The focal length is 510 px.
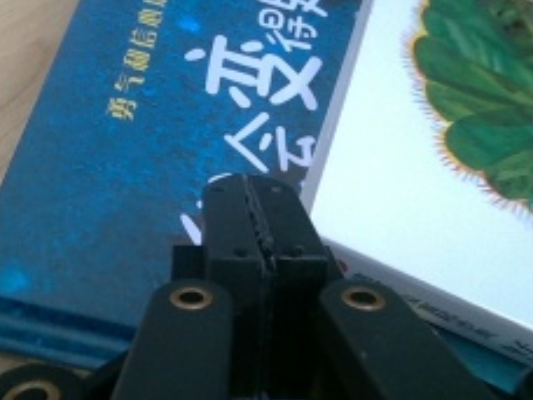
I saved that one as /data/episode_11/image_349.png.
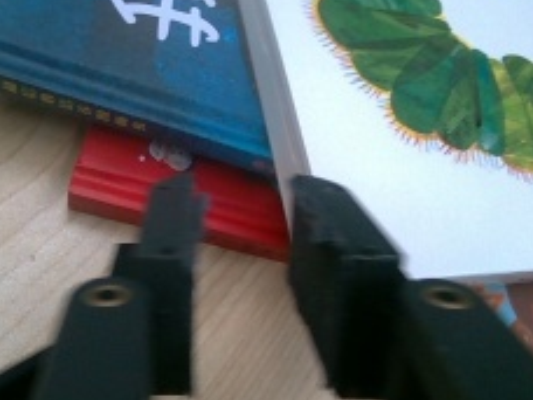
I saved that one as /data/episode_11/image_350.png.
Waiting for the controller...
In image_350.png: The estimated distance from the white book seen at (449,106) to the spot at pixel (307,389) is 8.8 cm.
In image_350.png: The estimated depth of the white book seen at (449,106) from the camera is 14.9 cm.
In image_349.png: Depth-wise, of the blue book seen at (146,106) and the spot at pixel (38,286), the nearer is the spot at pixel (38,286).
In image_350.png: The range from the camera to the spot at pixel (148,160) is 14.3 cm.
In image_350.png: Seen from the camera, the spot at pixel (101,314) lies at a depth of 6.7 cm.
